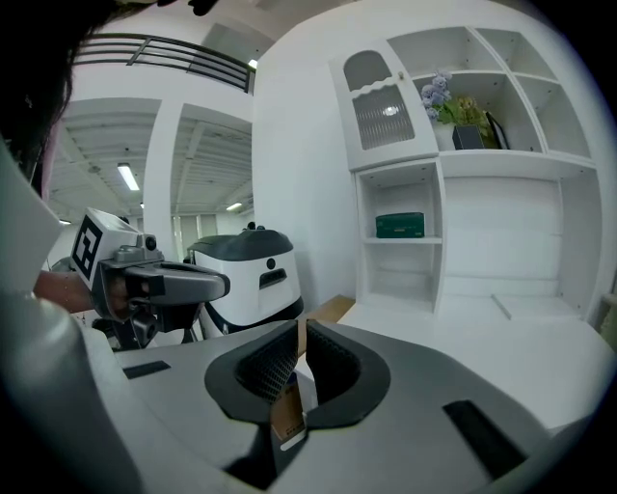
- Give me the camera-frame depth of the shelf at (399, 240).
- 427 mm
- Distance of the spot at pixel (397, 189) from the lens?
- 591 mm
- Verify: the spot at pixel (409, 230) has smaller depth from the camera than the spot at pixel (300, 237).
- Yes
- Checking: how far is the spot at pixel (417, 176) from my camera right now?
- 442 mm
